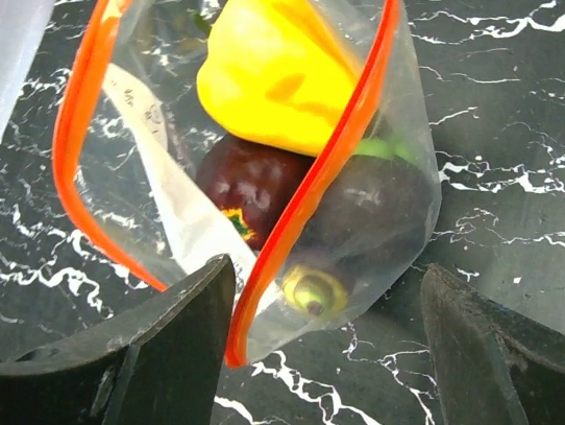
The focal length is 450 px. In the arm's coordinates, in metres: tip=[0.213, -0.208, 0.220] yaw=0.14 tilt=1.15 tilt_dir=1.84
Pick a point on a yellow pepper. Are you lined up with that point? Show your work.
Yellow pepper: pixel (276, 79)
Spot straight below the gripper: (410, 312)
Error right in the image ≈ -0.025 m
Error up in the image ≈ 0.085 m
Image right, in the arm's axes = (cos(yaw), sin(yaw)) = (cos(0.14), sin(0.14)) = (0.990, 0.140)
Image up, in the arm's axes = (-sin(yaw), cos(yaw)) = (-0.140, 0.990)
Move = error right * image right + error up * image up = -0.025 * (0.990, 0.140) + 0.085 * (-0.140, 0.990) = (-0.037, 0.081) m
New position = tip + move = (0.213, -0.208) + (-0.037, 0.081) = (0.176, -0.127) m
Distance to move = sqrt((-0.037)^2 + 0.081^2) = 0.089 m
Lined up (within 0.02 m)? 0.089 >= 0.02, so no
